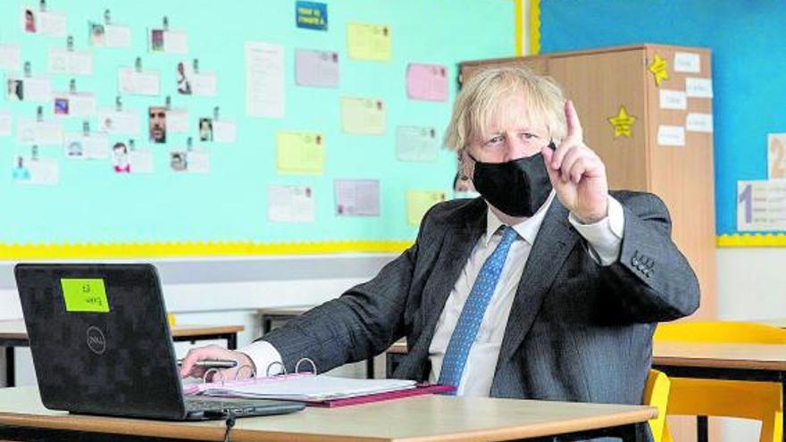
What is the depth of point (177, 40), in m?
5.695
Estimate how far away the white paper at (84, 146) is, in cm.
541.8
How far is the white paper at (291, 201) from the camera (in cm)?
606.1
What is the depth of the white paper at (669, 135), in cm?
622.3
